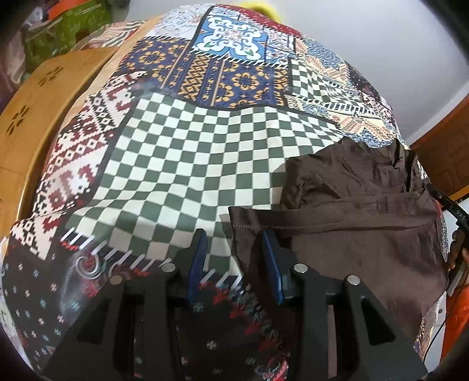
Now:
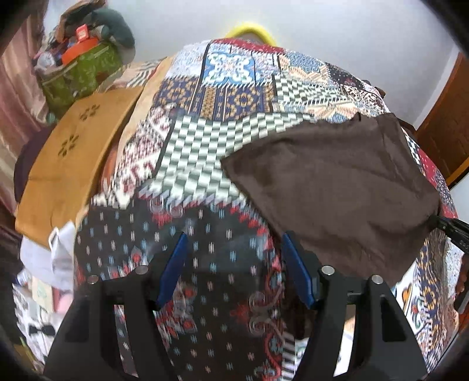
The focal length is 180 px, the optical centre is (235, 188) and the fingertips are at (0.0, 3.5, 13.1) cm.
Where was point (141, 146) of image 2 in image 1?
[80, 136]
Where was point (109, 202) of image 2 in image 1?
[27, 238]
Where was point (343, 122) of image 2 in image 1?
[379, 148]
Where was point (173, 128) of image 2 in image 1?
[135, 109]
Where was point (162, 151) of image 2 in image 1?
[109, 148]
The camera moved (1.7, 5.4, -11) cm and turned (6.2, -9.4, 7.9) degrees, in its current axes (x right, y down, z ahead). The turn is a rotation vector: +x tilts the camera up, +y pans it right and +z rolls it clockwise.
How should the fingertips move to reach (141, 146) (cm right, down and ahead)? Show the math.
Match in image 1: (80, 136)
Lens distortion: large, but it mostly cancels out here
Corrected for the turn = (80, 136) rotated by (-6.2, 9.4, -7.9) degrees = (124, 178)
Parallax in y = 178 - 146 = 32 px
Pixels from centre = 178 - 188 = -10 px
Depth = (focal length * move down - pixels from centre * move ahead) / parallax = (180 * 5.4 - (-10) * (-11)) / 32 = (972 - 110) / 32 = 862 / 32 = 26.9 cm
Right of the camera ≈ -16.1 cm
Down from the camera ≈ -7.2 cm
From the fingertips = (right, down, depth) - fingertips = (-16.1, -7.2, 26.9) - (0.0, 3.5, 13.1) = (-16.1, -10.7, 13.8) cm
If I closed now, would that point be between the fingertips? no
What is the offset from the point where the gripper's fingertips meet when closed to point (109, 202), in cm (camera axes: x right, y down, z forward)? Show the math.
Match in image 1: (27, 238)
Lens distortion: too large to triangulate
Estimated depth ≈ 18.8 cm
Right of the camera ≈ -16.1 cm
Down from the camera ≈ 1.8 cm
From the fingertips = (right, down, depth) - fingertips = (-16.1, 1.8, 18.8) - (0.0, 3.5, 13.1) = (-16.1, -1.7, 5.7) cm
If I closed now, would that point be between the fingertips? no
